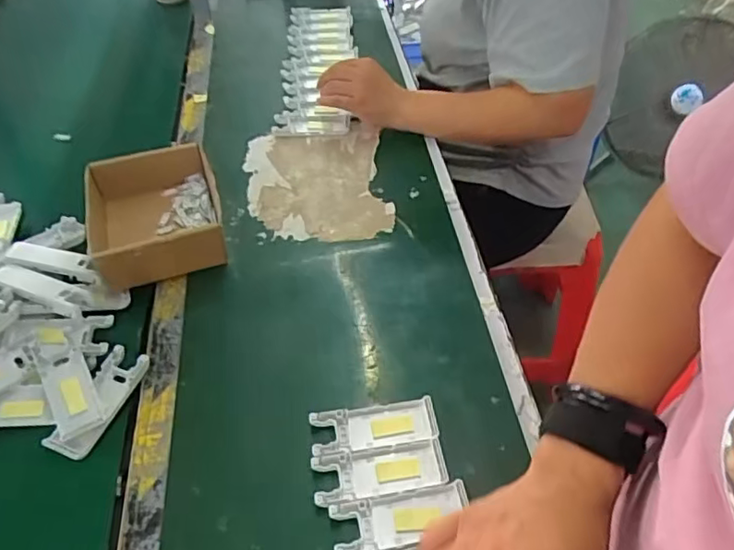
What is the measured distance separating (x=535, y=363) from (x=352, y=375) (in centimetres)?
83.9

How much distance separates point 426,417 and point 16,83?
167.7cm

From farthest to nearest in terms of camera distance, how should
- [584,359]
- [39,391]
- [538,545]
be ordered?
[39,391], [584,359], [538,545]

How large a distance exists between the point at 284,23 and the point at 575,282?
2.365 feet

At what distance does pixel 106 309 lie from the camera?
2.029ft

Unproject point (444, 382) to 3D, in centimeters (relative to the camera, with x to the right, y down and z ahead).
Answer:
(7.0, 9.7, 53.0)

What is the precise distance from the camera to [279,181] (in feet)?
2.49

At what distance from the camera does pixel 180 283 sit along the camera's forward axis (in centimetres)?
64.2

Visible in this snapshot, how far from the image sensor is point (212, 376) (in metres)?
0.55

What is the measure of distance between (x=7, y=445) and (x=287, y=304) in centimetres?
29.4

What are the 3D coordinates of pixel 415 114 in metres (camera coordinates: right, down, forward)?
(0.065, -0.214, 0.783)

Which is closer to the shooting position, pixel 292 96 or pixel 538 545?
pixel 538 545

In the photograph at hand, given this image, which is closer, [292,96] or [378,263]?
[378,263]

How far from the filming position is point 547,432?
1.271ft

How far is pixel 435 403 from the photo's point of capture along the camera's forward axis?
51.4cm

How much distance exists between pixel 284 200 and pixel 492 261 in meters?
0.46

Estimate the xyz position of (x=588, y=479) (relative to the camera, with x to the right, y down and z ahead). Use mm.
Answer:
(134, 124, 356)

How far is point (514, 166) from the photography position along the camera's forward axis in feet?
2.96

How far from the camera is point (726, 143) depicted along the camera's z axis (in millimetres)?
296

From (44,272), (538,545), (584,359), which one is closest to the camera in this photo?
(538,545)

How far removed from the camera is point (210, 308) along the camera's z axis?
609 millimetres

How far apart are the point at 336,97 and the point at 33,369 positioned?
19.18 inches

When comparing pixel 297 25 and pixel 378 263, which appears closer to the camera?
pixel 378 263
